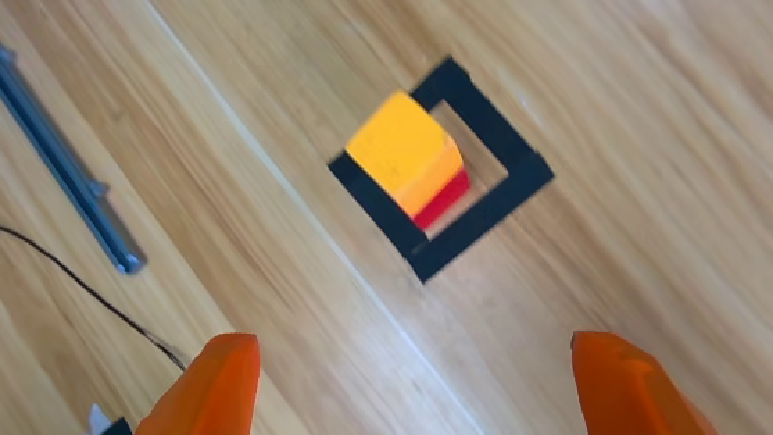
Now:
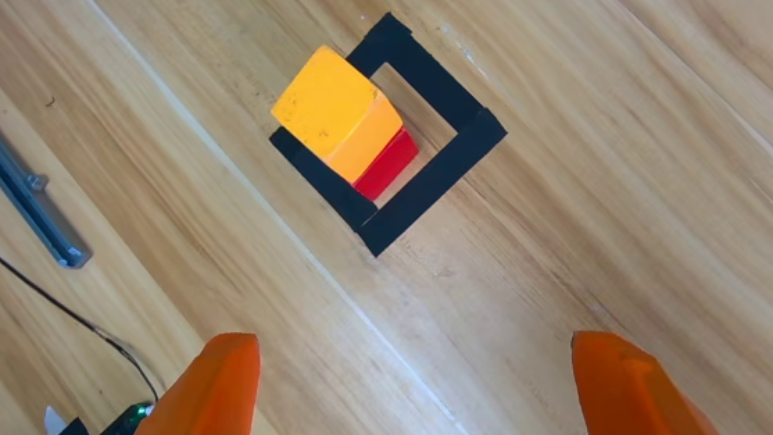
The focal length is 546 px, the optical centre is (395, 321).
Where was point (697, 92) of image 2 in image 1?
[737, 151]
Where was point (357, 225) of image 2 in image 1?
[407, 253]
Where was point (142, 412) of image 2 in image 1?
hidden
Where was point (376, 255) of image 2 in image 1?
[424, 282]
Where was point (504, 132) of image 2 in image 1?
[552, 175]
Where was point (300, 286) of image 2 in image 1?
[348, 307]
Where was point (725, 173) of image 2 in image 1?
[759, 228]
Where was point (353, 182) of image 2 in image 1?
[412, 215]
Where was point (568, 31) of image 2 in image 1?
[619, 85]
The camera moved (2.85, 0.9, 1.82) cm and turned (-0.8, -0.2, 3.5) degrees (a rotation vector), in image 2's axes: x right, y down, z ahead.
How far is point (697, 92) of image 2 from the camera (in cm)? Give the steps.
Match in image 1: (737, 151)
Lens distortion: small
With the camera's turn undone = (737, 151) rotated by (0.8, 0.2, -3.5) degrees = (730, 121)
Shift in x = 730 - 697 = 33 px
Pixels from centre = 730 - 395 = 335 px
Depth = (focal length · move right - pixels from centre · move ahead) / shift = (546 · 2.85 - 335 · 1.82) / 33 = (1556.1 - 609.7) / 33 = 946.4 / 33 = 28.7 cm
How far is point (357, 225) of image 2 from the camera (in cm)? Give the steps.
Match in image 1: (407, 253)
Lens distortion: small
With the camera's turn undone = (407, 253) rotated by (0.8, 0.2, -3.5) degrees = (405, 245)
Shift in x = 405 - 357 = 48 px
Pixels from centre = 405 - 395 = 10 px
Depth = (focal length · move right - pixels from centre · move ahead) / shift = (546 · 2.85 - 10 · 1.82) / 48 = (1556.1 - 18.2) / 48 = 1537.9 / 48 = 32.0 cm
